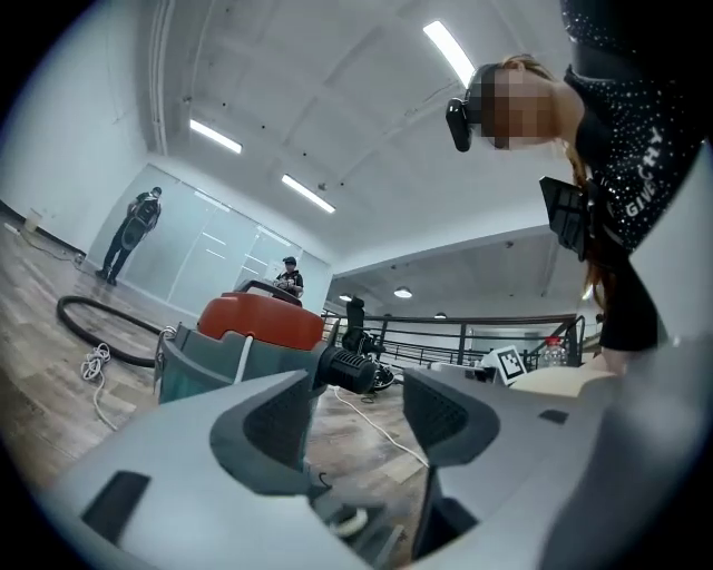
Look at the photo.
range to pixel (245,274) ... 3.30 m
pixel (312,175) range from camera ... 3.60 m
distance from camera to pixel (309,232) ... 4.48 m
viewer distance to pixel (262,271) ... 3.56 m
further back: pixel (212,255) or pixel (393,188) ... pixel (393,188)
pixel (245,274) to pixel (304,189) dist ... 2.20 m
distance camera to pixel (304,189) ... 3.01 m
